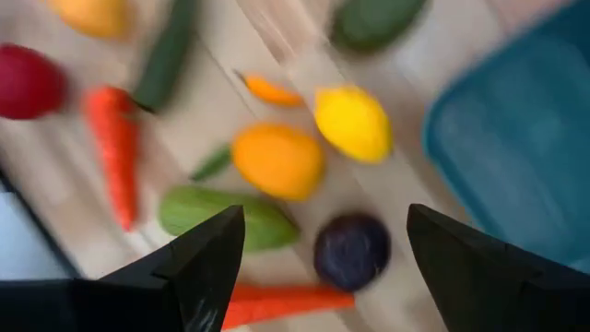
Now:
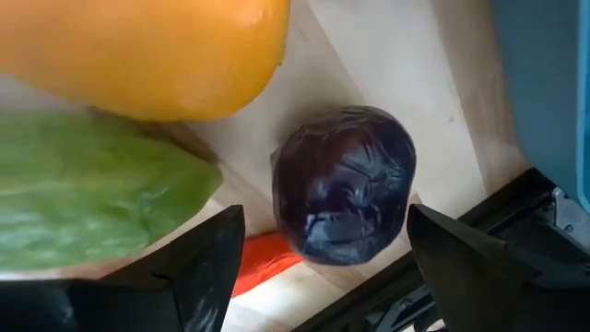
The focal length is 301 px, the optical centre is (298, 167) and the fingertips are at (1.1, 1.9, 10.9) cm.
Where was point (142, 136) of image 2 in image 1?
[270, 207]
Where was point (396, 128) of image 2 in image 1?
[376, 224]
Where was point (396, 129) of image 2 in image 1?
[375, 225]
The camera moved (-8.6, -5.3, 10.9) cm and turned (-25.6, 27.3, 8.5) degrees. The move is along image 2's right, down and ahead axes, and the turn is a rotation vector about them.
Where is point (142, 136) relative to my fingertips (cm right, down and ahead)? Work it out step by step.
Same point in image 1: (270, 207)
Lens distortion: small
Corrected for the turn = (270, 207) rotated by (25.6, -27.3, -8.5) degrees = (95, 79)
Parallax in y = 79 - 136 = -57 px
Pixels from centre = 79 - 167 = -88 px
Depth = (focal length * move down - pixels from centre * move ahead) / parallax = (301 * (-5.3) - (-88) * 10.9) / (-57) = (-1595.3 - (-959.2)) / (-57) = -636.1 / (-57) = 11.2 cm
Right of the camera = (x - centre x) * depth / focal length = (142 - 298) * 11.2 / 301 = -5.8 cm
Down from the camera = (y - centre y) * depth / focal length = (136 - 167) * 11.2 / 301 = -1.2 cm
Offset = (right, down, depth) - fingertips = (-5.8, -1.2, 11.2) - (1.1, 1.9, 10.9) = (-6.9, -3.1, 0.3) cm
Between the fingers? no
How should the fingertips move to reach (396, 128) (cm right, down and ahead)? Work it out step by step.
Same point in image 1: (376, 224)
Lens distortion: small
Corrected for the turn = (376, 224) rotated by (25.6, -27.3, -8.5) degrees = (225, 84)
Parallax in x = 225 - 396 = -171 px
Pixels from centre = 225 - 298 = -73 px
Depth = (focal length * move right - pixels from centre * move ahead) / parallax = (301 * (-8.6) - (-73) * 10.9) / (-171) = (-2588.6 - (-795.7)) / (-171) = -1792.9 / (-171) = 10.5 cm
Right of the camera = (x - centre x) * depth / focal length = (396 - 298) * 10.5 / 301 = 3.4 cm
Down from the camera = (y - centre y) * depth / focal length = (128 - 167) * 10.5 / 301 = -1.4 cm
Offset = (right, down, depth) - fingertips = (3.4, -1.4, 10.5) - (1.1, 1.9, 10.9) = (2.3, -3.3, -0.4) cm
Between the fingers? no
